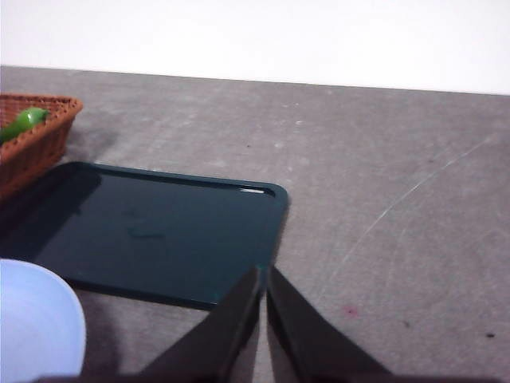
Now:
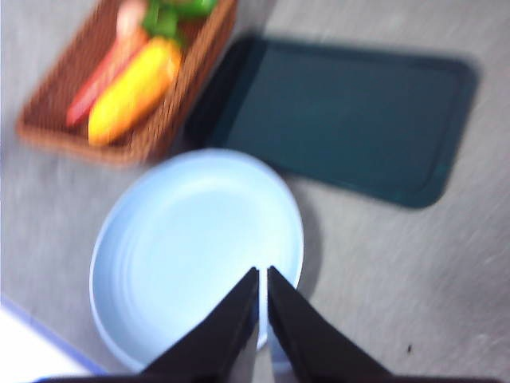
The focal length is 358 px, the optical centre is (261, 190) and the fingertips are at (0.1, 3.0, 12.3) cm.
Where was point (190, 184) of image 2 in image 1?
out of view
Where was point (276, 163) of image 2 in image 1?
[73, 275]
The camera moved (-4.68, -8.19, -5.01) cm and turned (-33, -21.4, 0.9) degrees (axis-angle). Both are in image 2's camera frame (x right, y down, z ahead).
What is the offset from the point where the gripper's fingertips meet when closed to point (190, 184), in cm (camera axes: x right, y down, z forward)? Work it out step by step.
Match in image 1: out of view, so can't triangulate
Depth by eye ≈ 36.1 cm
Right of the camera = (x - centre x) · depth / focal length = (190 - 261) · 36.1 / 358 = -7.2 cm
Down from the camera = (y - centre y) · depth / focal length = (184 - 190) · 36.1 / 358 = -0.6 cm
From the fingertips = (right, down, depth) - fingertips = (-7.2, -0.6, 36.1) - (0.1, 3.0, 12.3) = (-7.3, -3.6, 23.8) cm
Between the fingers? no
